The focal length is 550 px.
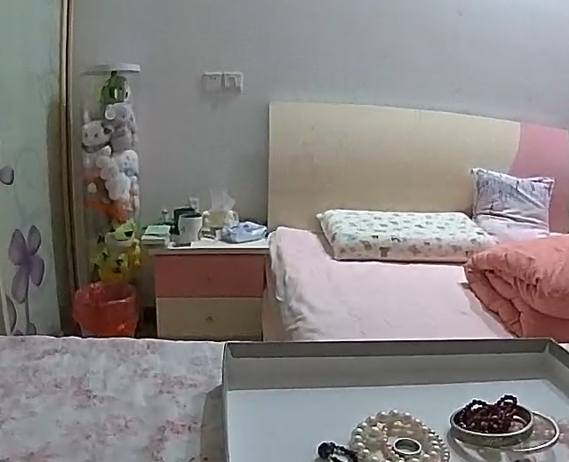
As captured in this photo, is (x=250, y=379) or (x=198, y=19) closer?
(x=250, y=379)

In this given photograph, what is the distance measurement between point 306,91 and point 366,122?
294 millimetres

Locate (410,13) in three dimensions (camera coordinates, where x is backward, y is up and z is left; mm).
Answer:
(-2348, 1013, -574)

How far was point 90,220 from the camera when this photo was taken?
2260mm

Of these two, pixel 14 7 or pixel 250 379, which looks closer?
pixel 250 379

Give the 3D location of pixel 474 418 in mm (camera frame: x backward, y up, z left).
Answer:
(-389, -141, -149)

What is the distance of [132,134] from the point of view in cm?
216.0

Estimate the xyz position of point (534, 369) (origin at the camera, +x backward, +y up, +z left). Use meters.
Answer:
(-0.492, -0.130, -0.250)

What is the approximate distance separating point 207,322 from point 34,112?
1.076 metres

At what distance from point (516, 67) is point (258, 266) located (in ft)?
5.229

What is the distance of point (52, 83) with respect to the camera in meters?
2.091

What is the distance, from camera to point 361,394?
448 mm

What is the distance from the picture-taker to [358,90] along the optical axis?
2.392 m

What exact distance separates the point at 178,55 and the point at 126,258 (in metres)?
0.906

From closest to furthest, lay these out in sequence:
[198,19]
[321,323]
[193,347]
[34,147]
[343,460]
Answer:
[343,460] < [193,347] < [321,323] < [34,147] < [198,19]

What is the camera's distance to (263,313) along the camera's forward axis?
6.939 feet

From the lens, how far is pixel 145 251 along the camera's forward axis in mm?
2244

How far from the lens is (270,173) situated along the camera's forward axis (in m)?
2.351

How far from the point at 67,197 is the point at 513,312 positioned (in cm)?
184.4

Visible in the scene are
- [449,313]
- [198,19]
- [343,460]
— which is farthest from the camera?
[198,19]

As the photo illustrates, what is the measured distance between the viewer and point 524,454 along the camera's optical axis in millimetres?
353

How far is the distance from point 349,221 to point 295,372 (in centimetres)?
175.6

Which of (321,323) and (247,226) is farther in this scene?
(247,226)
